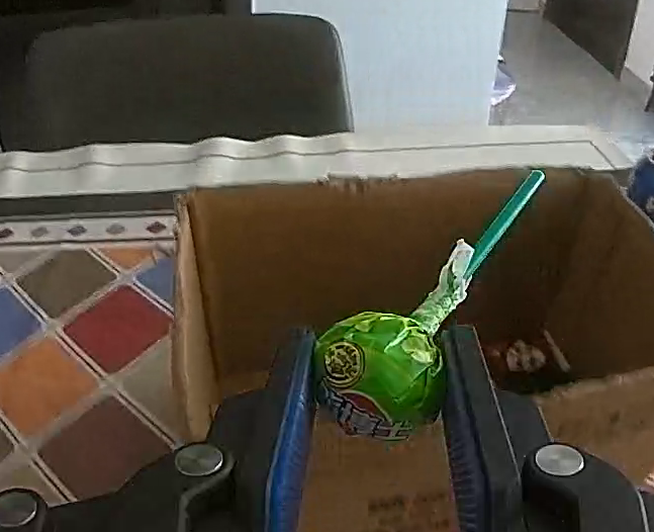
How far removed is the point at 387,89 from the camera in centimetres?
145.0

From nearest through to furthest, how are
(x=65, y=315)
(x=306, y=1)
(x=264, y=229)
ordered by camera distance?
(x=264, y=229), (x=65, y=315), (x=306, y=1)

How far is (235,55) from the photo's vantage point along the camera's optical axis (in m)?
0.640

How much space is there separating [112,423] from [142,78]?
40.0cm

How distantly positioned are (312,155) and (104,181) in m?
0.212

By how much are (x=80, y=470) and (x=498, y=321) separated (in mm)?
280

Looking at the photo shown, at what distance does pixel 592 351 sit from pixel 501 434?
29.7cm

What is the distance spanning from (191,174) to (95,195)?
0.317ft

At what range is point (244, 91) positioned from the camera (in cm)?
65.0

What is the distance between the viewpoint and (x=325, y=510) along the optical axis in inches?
9.36

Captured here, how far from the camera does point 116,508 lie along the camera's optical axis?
73 mm

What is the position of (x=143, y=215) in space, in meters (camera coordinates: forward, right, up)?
(0.539, -0.165, 0.042)

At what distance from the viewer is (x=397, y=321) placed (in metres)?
0.119

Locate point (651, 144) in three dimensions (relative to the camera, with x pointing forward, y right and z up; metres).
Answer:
(2.152, 1.262, 0.450)

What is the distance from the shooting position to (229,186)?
0.994 ft

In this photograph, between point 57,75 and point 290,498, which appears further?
point 57,75

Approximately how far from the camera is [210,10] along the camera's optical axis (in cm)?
140.1

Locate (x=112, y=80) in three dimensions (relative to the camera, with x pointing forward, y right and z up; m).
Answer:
(0.624, -0.235, 0.194)

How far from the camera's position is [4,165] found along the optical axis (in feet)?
1.960

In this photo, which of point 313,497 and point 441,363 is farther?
point 313,497

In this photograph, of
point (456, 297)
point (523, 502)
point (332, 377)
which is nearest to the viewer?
point (523, 502)

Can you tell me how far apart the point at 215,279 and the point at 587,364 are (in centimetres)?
22.9

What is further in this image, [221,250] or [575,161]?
[575,161]
